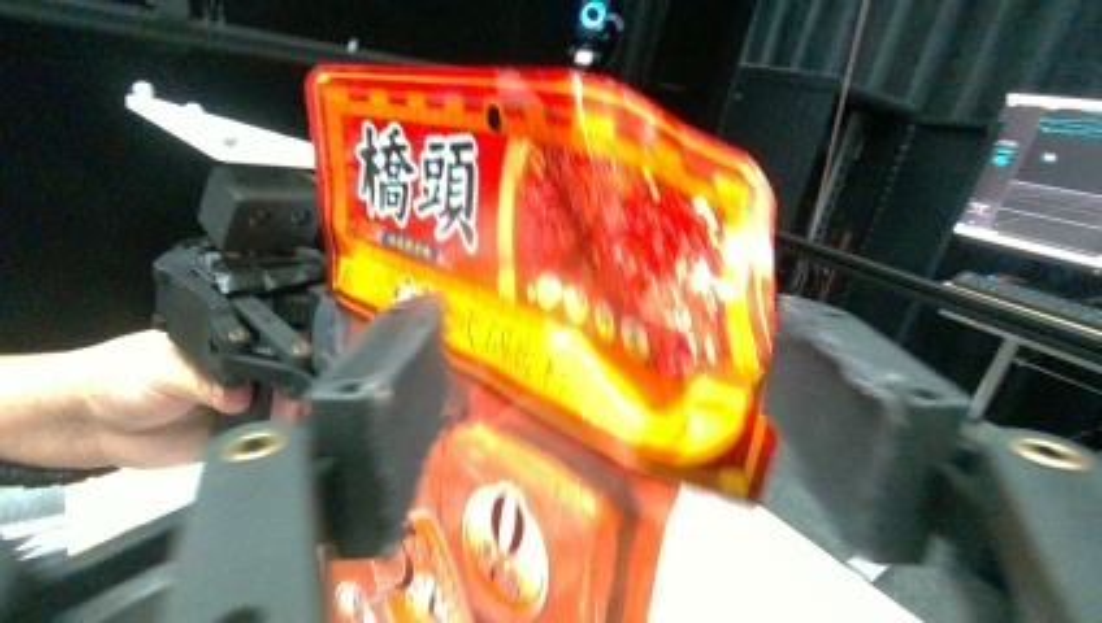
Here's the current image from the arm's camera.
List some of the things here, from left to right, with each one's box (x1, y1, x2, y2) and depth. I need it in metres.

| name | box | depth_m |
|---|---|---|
| red food box | [307, 65, 775, 496] | 0.153 |
| computer monitor | [954, 93, 1102, 270] | 1.306 |

